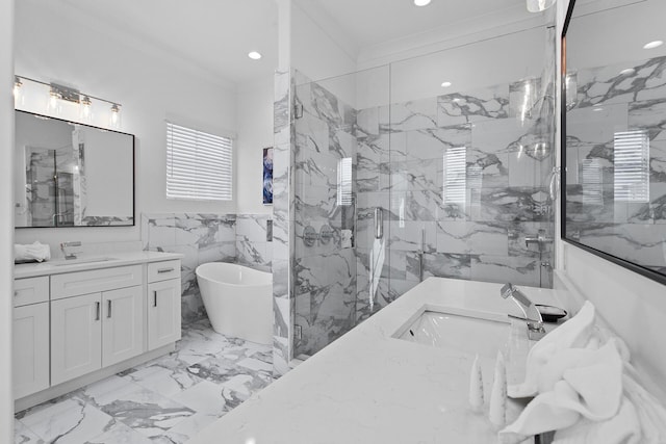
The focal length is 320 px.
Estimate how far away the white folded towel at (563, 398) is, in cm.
41.2
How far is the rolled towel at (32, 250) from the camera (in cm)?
229.9
